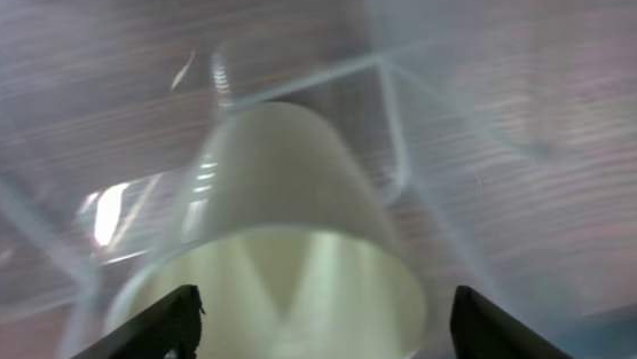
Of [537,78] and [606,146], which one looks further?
[606,146]

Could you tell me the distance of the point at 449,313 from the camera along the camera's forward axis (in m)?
0.261

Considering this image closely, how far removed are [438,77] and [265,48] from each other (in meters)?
0.073

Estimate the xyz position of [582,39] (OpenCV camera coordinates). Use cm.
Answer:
(11.3, -6.0, 15.4)

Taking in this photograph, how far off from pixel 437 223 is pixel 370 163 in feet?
0.195

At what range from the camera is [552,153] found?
0.187 metres

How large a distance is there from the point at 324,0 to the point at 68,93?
0.341 feet

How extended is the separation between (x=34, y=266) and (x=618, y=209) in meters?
0.328

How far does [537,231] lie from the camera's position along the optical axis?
0.221 metres

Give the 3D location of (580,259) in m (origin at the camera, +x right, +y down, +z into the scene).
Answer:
(0.175, 0.054, 0.242)

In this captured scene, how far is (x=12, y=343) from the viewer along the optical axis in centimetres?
22.5

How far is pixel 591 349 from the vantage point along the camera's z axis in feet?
1.033

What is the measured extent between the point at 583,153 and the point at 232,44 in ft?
0.600

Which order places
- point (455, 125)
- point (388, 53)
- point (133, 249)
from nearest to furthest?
point (388, 53)
point (455, 125)
point (133, 249)

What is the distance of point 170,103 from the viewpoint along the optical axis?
0.150 metres

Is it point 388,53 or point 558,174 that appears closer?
point 388,53

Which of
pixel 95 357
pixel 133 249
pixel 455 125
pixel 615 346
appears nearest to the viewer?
pixel 95 357

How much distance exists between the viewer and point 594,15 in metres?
0.148

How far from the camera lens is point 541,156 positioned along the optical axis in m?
0.188

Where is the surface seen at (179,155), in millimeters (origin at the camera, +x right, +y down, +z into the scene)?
(-61, -11, 164)

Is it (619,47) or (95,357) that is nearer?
(95,357)

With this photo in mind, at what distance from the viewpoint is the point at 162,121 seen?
0.506 feet

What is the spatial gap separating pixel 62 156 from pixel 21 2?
60 millimetres
